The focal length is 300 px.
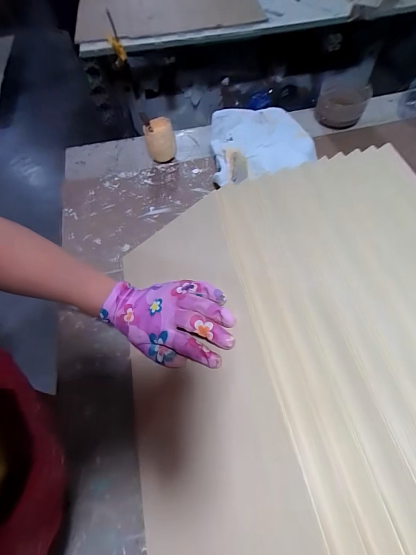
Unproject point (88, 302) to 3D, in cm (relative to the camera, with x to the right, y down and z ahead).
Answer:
(-15.1, 3.1, 37.4)

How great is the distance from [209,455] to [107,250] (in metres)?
0.364

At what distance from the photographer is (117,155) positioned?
2.187 ft

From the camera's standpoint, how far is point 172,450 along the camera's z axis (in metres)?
0.330

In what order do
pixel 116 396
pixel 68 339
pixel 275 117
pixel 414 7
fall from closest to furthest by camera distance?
pixel 116 396
pixel 68 339
pixel 275 117
pixel 414 7

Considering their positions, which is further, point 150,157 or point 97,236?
point 150,157

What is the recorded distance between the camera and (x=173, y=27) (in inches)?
42.81

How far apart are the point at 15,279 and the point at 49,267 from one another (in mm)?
43

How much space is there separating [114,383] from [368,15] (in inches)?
51.24

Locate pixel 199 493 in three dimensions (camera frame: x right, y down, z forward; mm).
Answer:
(-9, 219, 300)

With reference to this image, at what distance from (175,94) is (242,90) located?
35.8 cm

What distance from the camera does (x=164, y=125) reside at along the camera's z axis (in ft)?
1.970

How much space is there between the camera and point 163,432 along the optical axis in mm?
345

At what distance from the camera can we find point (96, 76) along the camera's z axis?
1.152 metres

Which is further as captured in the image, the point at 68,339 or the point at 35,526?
the point at 68,339

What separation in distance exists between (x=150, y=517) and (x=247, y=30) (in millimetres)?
1353

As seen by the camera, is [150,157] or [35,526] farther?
[150,157]

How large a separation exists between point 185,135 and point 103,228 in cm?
30.8

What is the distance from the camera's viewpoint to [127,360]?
1.386 feet

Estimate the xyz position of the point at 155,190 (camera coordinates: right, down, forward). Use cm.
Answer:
(-10.6, -17.4, 59.2)

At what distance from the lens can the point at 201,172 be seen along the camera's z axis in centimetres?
61.6

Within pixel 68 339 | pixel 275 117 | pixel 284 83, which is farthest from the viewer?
pixel 284 83

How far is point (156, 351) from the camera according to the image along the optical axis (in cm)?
35.3
